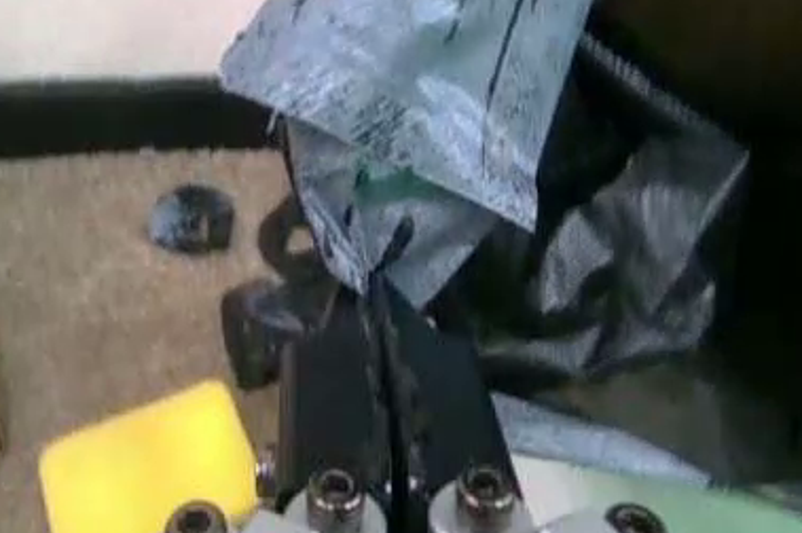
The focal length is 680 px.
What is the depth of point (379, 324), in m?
0.123
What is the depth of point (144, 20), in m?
0.475
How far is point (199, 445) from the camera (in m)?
0.389
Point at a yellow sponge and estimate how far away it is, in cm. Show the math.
Position in the image: (153, 472)
Endpoints: (48, 519), (249, 443)
Size in the image = √((249 - 48)² + (519 - 443)²) = 215 px
True size ≈ 11.3 cm
Depth = focal length × true size / size in the image = 680 × 11.3 / 215 = 35.7 cm
